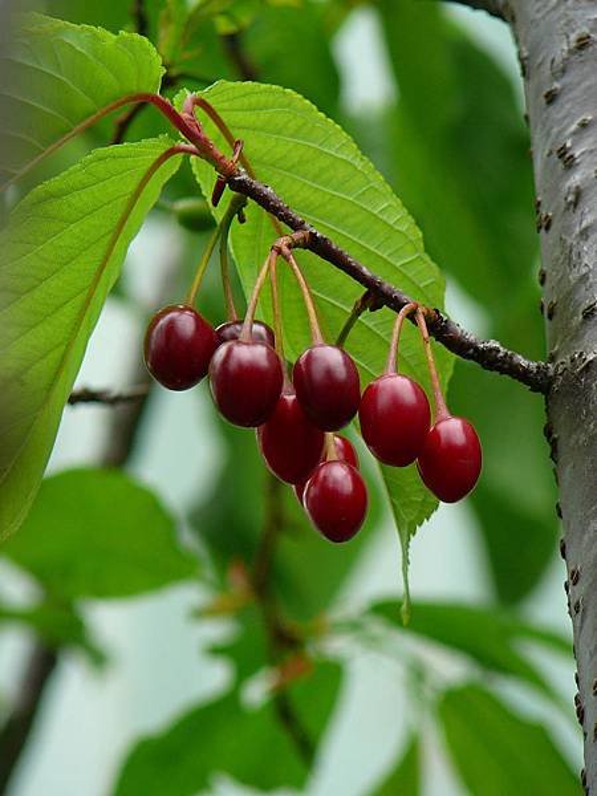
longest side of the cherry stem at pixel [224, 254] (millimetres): 20
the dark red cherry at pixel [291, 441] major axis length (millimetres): 14
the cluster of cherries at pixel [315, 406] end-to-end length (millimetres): 55
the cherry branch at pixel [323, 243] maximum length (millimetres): 80
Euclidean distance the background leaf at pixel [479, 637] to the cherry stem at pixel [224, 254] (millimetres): 247
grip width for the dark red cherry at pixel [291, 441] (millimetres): 10
